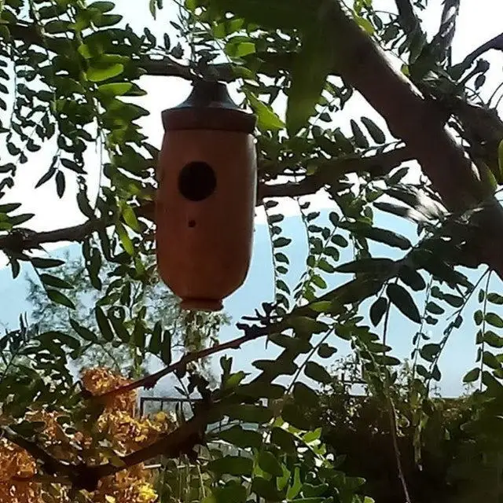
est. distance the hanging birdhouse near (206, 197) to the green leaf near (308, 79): 47.2cm
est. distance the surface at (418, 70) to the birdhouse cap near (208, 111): 16.8cm
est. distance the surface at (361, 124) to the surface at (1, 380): 33.7cm
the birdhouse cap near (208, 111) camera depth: 99.0cm
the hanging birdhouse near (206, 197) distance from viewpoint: 99.6cm
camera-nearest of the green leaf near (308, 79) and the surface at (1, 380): the green leaf near (308, 79)
